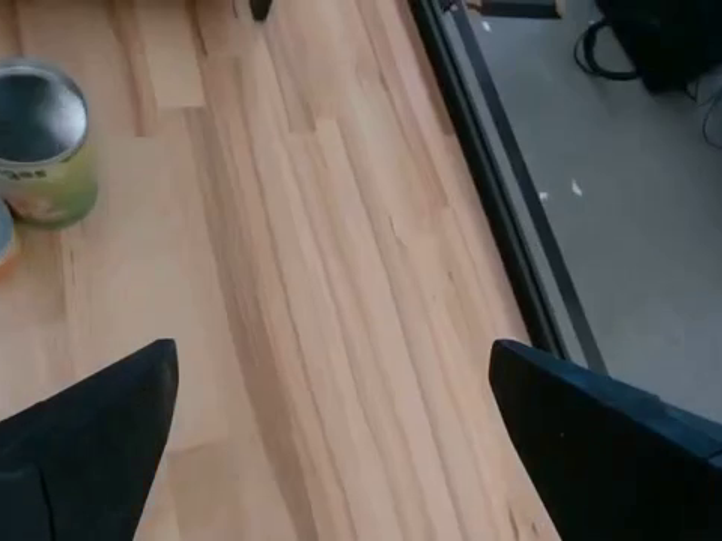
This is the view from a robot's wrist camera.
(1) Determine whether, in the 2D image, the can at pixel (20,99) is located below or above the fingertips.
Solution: Above
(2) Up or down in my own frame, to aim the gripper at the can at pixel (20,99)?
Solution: Up
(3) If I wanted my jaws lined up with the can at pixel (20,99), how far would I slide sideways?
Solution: Left 6.4in
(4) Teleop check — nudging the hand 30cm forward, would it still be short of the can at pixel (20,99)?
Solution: No
